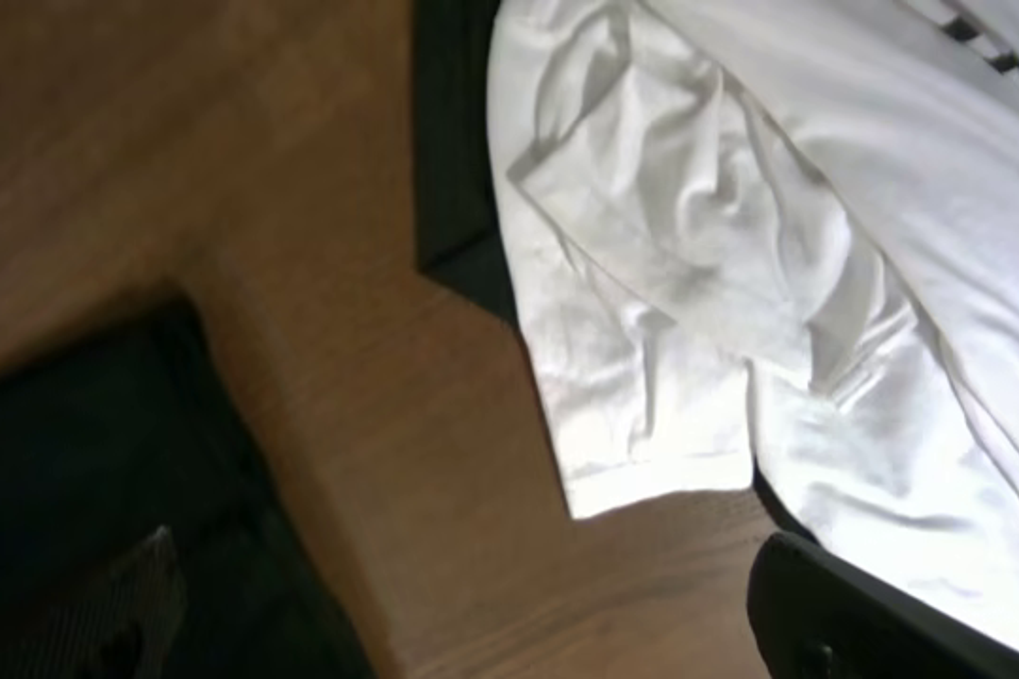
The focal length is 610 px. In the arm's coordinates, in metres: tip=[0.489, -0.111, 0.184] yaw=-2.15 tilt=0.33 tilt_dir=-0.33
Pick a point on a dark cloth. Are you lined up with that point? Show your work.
Dark cloth: pixel (95, 451)
Spot straight below the gripper: (500, 367)
Error right in the image ≈ -0.203 m
Error up in the image ≈ -0.048 m
Image right, in the arm's axes = (cos(yaw), sin(yaw)) = (cos(-2.15), sin(-2.15)) = (-0.547, -0.837)
Image up, in the arm's axes = (-sin(yaw), cos(yaw)) = (0.837, -0.547)
Move = error right × image right + error up × image up = -0.203 × (-0.547, -0.837) + (-0.048) × (0.837, -0.547) = (0.071, 0.196) m
New position = tip + move = (0.489, -0.111) + (0.071, 0.196) = (0.560, 0.085) m
Distance to move = √(0.071² + 0.196²) = 0.208 m
Lined up (within 0.02 m)? 0.208 ≥ 0.02, so no
